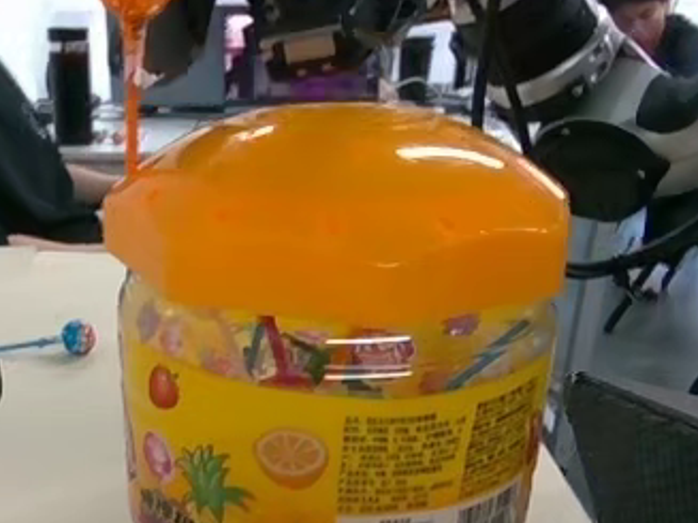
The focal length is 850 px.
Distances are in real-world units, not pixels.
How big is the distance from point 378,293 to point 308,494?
5.2 cm

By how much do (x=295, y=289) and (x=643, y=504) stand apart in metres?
0.103

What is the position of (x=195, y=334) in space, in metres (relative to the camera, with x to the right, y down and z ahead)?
(-0.036, 0.017, 0.194)

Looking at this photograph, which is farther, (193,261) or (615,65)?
(615,65)

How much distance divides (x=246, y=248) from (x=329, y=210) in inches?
0.77

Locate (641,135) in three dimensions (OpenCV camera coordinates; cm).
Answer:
(14.6, -6.3, 46.1)

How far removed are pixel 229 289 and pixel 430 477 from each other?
65 mm

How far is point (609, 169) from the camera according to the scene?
468mm

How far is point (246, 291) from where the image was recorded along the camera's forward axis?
0.184 m

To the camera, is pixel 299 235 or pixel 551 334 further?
pixel 551 334

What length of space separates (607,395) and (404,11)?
263 mm

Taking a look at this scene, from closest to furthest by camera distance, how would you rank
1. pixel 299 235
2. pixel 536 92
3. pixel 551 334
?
pixel 299 235, pixel 551 334, pixel 536 92

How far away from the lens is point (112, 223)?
213mm

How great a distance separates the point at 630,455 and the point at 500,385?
111 millimetres

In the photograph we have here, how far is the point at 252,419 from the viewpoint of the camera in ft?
0.628

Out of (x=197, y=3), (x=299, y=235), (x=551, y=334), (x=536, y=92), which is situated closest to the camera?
(x=299, y=235)

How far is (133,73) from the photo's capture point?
236 millimetres

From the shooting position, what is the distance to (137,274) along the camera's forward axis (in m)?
0.205

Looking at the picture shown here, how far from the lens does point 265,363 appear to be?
0.188 m

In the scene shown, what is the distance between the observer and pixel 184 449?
20.3 centimetres

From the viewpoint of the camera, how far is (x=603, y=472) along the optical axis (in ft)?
0.321

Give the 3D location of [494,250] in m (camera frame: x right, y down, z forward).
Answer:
(0.030, -0.002, 0.190)
